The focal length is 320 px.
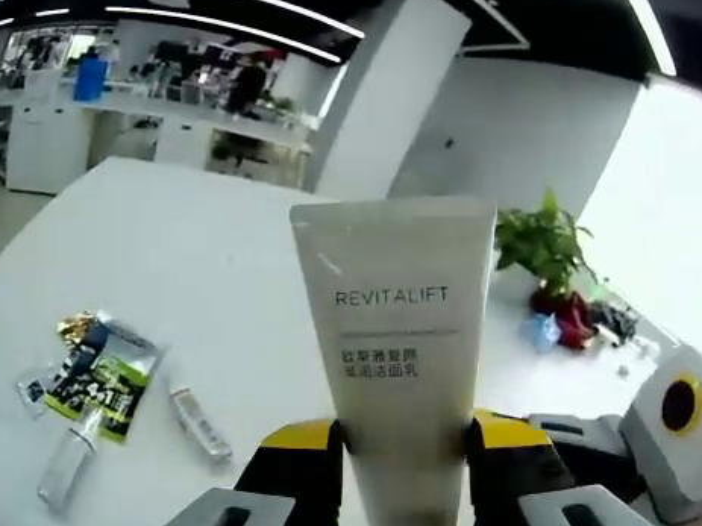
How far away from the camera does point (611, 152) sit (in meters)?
1.72

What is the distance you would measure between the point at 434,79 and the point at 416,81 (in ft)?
0.61

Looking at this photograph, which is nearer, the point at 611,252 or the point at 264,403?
the point at 264,403

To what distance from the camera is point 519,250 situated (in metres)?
0.86

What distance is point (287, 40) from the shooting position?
14.618 feet

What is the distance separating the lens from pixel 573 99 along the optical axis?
6.509ft

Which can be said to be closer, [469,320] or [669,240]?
[469,320]

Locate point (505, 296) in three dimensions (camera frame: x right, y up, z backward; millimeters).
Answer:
(488, -103, -932)

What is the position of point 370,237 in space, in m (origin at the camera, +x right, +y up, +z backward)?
(0.005, 0.007, -0.086)

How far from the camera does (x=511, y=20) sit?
6.784ft

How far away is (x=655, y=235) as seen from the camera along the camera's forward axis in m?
1.42

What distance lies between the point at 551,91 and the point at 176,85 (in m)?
3.94

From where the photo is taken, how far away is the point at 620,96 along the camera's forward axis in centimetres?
160.8

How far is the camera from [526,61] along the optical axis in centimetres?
237.8

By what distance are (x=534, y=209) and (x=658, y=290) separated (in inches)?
47.80

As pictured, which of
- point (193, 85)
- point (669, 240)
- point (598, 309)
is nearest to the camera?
point (598, 309)

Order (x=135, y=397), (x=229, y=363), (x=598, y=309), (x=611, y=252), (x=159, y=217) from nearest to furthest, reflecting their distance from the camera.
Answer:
(x=135, y=397)
(x=229, y=363)
(x=159, y=217)
(x=598, y=309)
(x=611, y=252)

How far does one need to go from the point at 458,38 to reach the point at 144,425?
326.5 centimetres

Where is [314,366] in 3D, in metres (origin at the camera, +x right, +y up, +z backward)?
(-0.052, -0.140, -0.424)

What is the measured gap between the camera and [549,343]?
0.68 metres

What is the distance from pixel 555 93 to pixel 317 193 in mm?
2357

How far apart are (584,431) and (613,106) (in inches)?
111.01

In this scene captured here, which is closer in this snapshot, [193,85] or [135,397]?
[135,397]
